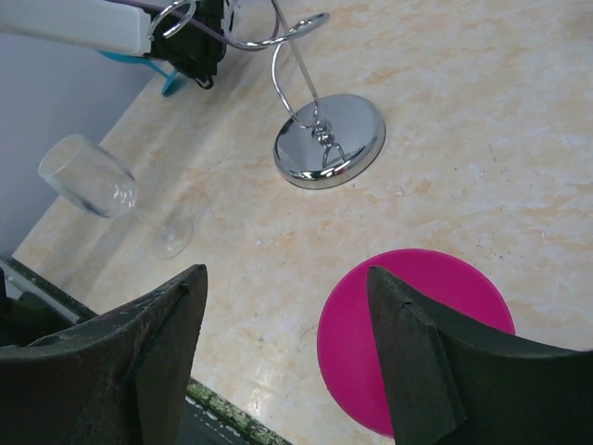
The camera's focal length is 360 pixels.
From the look of it, the spot at pixel (571,138) is 0.34 meters from the camera.
The spot at pixel (451,209) appears at a camera distance of 0.36 meters.
In this photo, of the spot at pixel (546,387) and the spot at pixel (453,235), the more distant one is the spot at pixel (453,235).
From the look of it, the spot at pixel (260,290) is 0.40 meters from the camera.
In this image, the depth of the spot at pixel (118,47) is roughly 0.44 meters.
